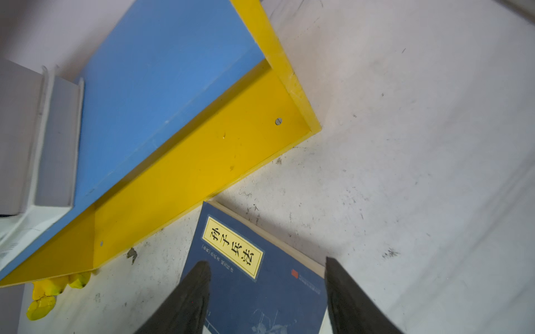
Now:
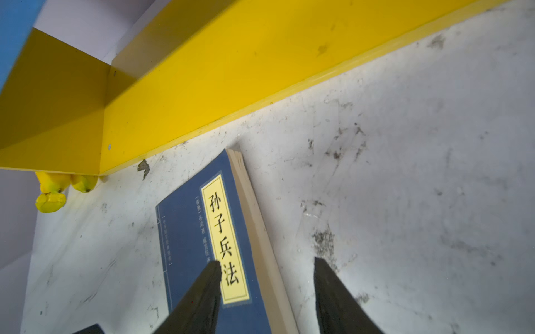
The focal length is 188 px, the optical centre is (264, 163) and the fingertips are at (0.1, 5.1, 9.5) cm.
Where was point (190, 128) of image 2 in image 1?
[167, 218]
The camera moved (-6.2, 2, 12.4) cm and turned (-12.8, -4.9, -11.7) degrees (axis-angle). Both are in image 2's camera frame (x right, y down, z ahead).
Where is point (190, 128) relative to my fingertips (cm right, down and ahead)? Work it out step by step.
Same point in image 1: (167, 218)
Lens distortion: small, but non-square pixels can throw off triangulation
Depth ≈ 21.1 cm
Right of the camera ≈ -8.3 cm
Down from the camera ≈ -3.6 cm
Offset = (right, down, depth) − fingertips = (-8.3, -3.6, 21.1) − (0.1, 5.1, 9.5) = (-8.4, -8.7, 11.6) cm
Would the fingertips close on that exact spot? no
